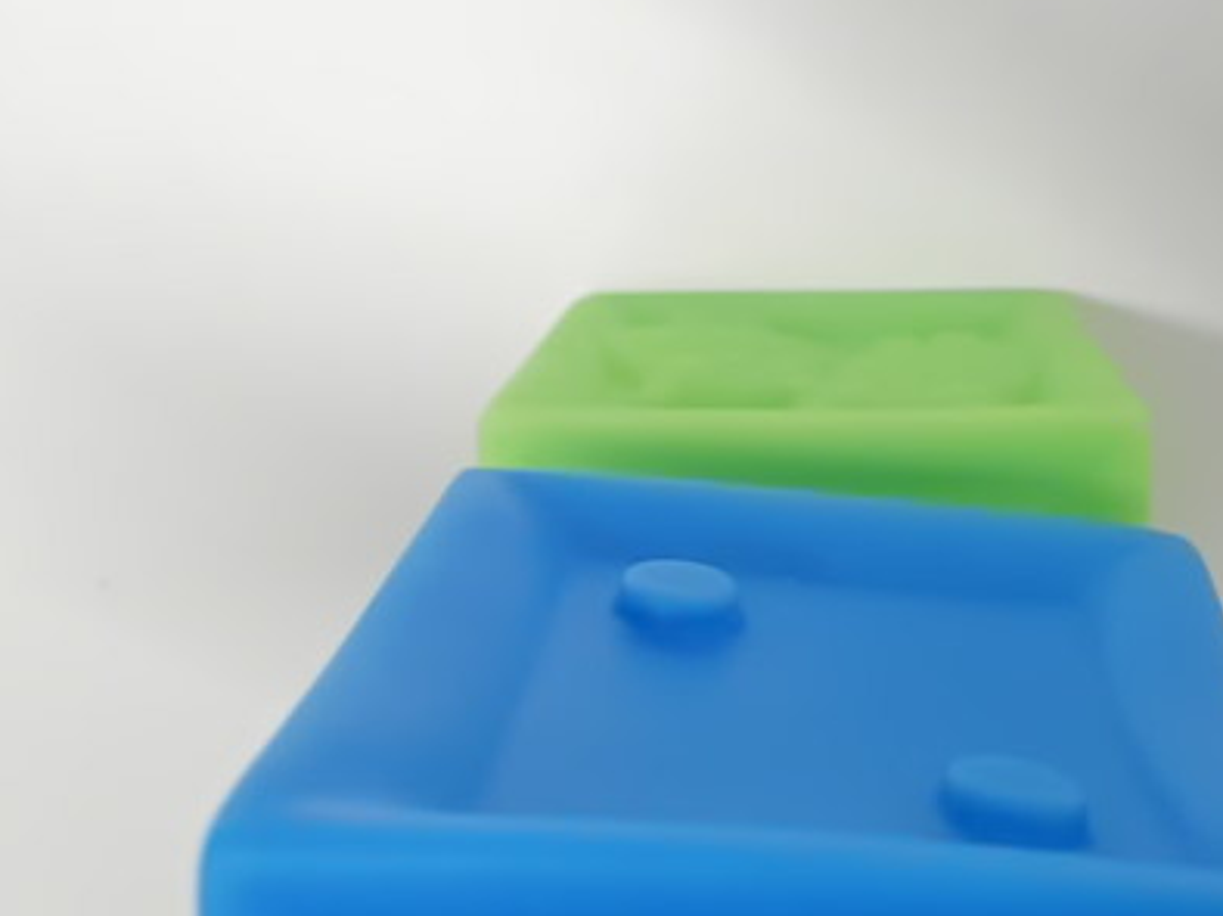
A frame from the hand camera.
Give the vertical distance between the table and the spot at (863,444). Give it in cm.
The spot at (863,444) is 5.1 cm above the table.
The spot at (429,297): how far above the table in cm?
Measured up from the table, the spot at (429,297) is at 0.0 cm.
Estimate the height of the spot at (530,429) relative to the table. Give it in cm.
Measured up from the table, the spot at (530,429) is at 5.1 cm.
